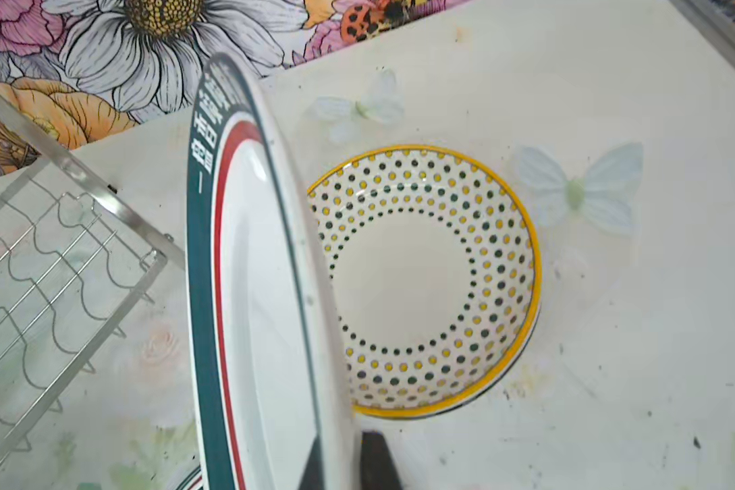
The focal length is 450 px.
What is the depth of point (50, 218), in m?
0.582
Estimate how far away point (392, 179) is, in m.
0.412
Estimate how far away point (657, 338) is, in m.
0.322
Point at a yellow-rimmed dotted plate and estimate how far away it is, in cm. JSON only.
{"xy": [426, 230], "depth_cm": 38.8}
